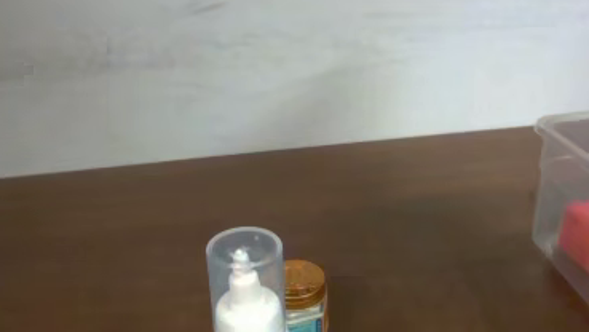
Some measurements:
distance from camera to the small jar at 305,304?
Approximately 0.306 m
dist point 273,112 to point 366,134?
Approximately 0.117 m
